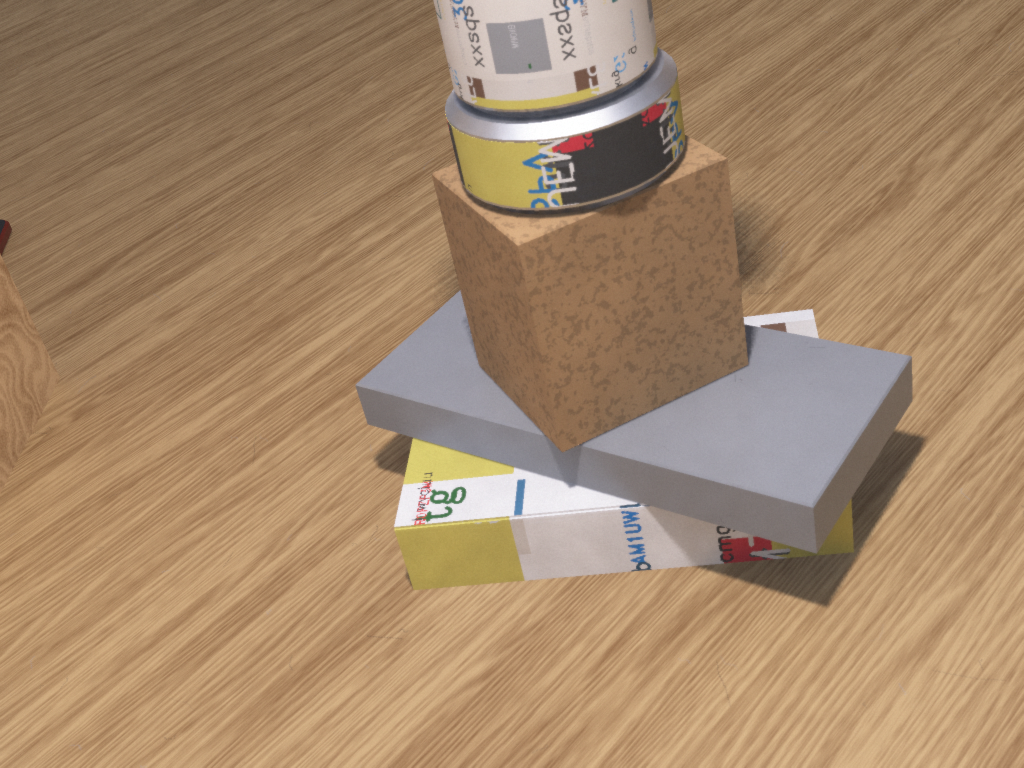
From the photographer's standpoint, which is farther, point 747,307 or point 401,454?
point 747,307

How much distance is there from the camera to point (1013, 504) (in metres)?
0.509

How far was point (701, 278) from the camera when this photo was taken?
48.5 cm

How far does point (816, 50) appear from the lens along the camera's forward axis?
2.951ft

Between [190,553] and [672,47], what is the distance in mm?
560

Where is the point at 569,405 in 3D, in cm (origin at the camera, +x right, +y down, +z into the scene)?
(2.2, 0.8, 48.5)

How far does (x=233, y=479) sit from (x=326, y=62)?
545mm

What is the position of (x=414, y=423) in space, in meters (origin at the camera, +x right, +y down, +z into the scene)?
(-0.042, 0.017, 0.553)

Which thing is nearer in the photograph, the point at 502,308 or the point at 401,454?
the point at 502,308

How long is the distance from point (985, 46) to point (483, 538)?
0.550m

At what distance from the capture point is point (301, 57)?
1088mm

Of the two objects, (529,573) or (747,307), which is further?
(747,307)

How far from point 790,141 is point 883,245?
5.56 inches

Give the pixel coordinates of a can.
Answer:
(571, 148)

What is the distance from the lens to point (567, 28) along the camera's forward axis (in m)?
0.415

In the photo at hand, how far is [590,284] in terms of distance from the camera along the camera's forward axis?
463 mm

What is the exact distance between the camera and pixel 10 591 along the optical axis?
58.4cm

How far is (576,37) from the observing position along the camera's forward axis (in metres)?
0.418
